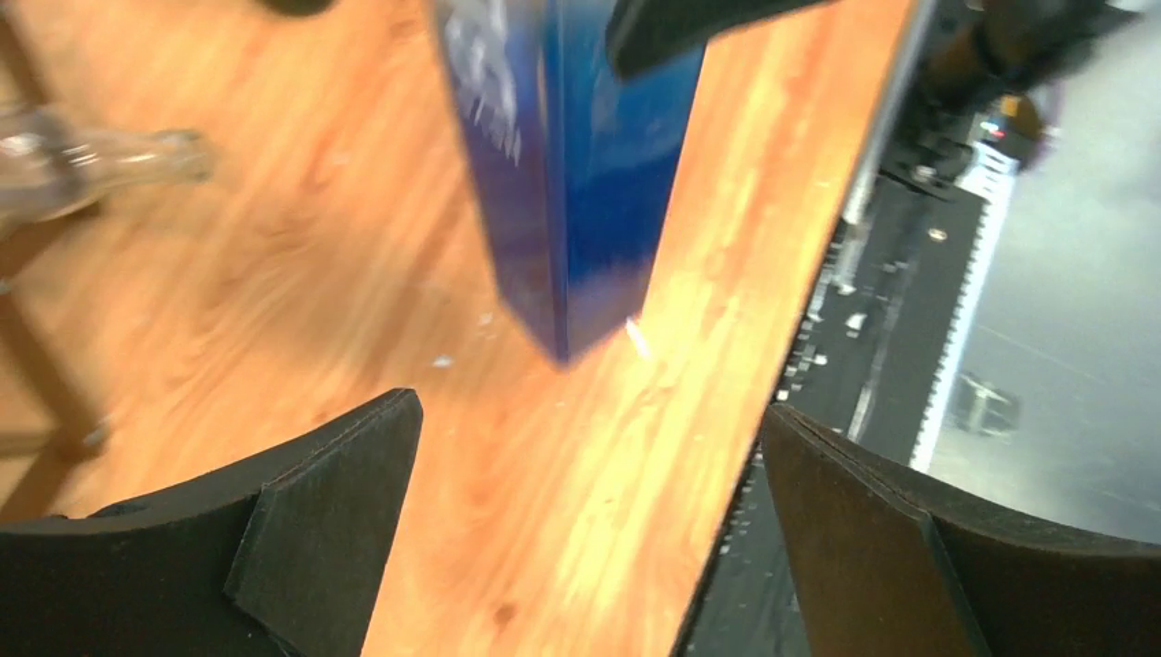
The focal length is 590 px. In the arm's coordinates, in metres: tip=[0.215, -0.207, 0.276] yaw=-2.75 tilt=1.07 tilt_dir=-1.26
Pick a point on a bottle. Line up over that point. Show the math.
Bottle: pixel (574, 133)
Going straight down, the gripper lands at: (536, 432)
Offset right in the image ≈ -0.004 m
Offset up in the image ≈ 0.079 m
Image right, in the arm's axes = (cos(yaw), sin(yaw)) = (cos(-2.75), sin(-2.75)) = (-0.924, -0.382)
Image up, in the arm's axes = (-sin(yaw), cos(yaw)) = (0.382, -0.924)
Move = offset right * image right + offset up * image up = -0.004 * (-0.924, -0.382) + 0.079 * (0.382, -0.924) = (0.034, -0.071) m
Target = tip + move = (0.215, -0.207) + (0.034, -0.071) = (0.249, -0.278) m
Distance to move = sqrt(0.034^2 + (-0.071)^2) = 0.079 m
Lined up before the move (within 0.02 m)? 0.079 >= 0.02, so no
